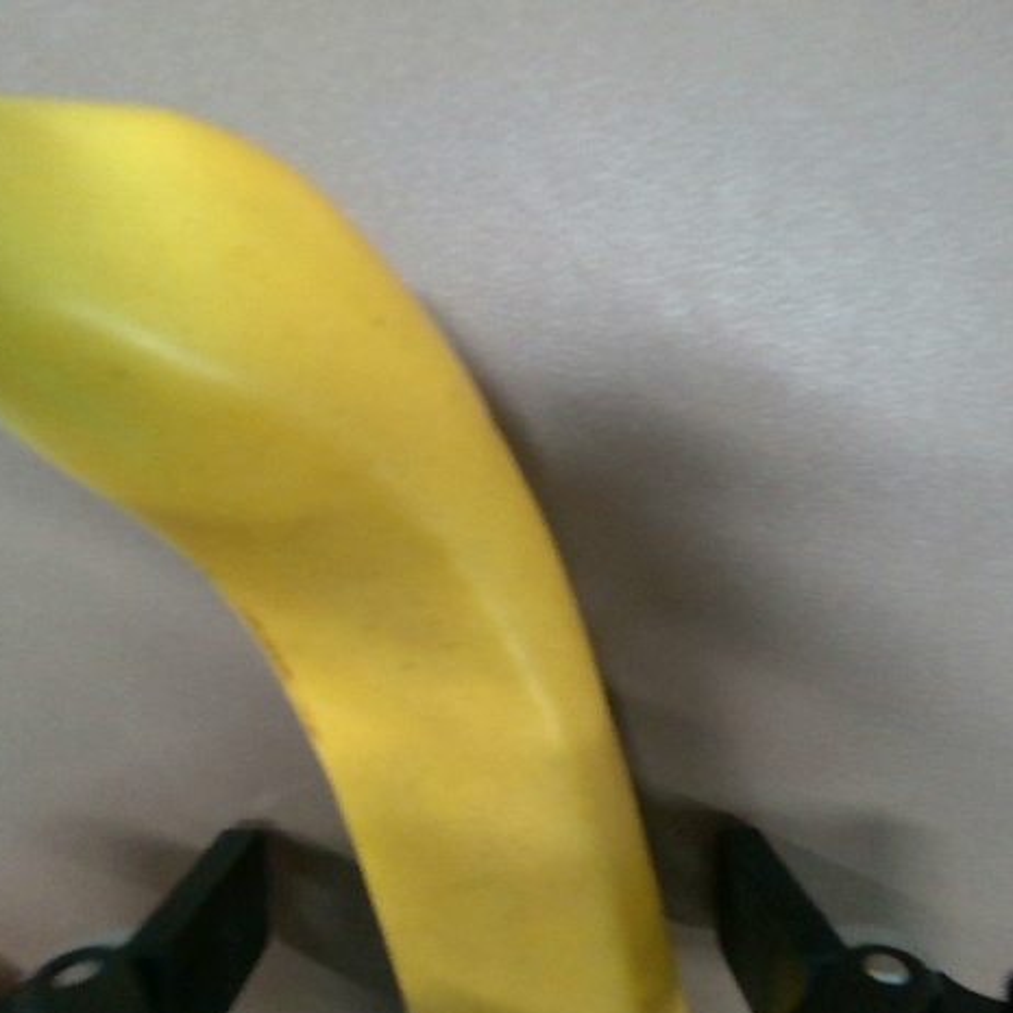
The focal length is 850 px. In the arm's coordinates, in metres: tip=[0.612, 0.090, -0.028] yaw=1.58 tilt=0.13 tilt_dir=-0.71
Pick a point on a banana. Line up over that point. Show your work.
Banana: pixel (162, 310)
Where the gripper would land: (496, 851)
Gap right in the picture ≈ -0.020 m
Gap up in the picture ≈ 0.098 m
Picture right, in the arm's axes = (cos(yaw), sin(yaw)) = (cos(1.58), sin(1.58)) = (-0.009, 1.000)
Picture up, in the arm's axes = (-sin(yaw), cos(yaw)) = (-1.000, -0.009)
Move = gap right × picture right + gap up × picture up = -0.020 × (-0.009, 1.000) + 0.098 × (-1.000, -0.009) = (-0.098, -0.021) m
New position = tip + move = (0.612, 0.090) + (-0.098, -0.021) = (0.514, 0.069) m
Distance to move = √((-0.098)² + (-0.021)²) = 0.100 m
Lined up already (within 0.02 m)? 0.100 ≥ 0.02, so no
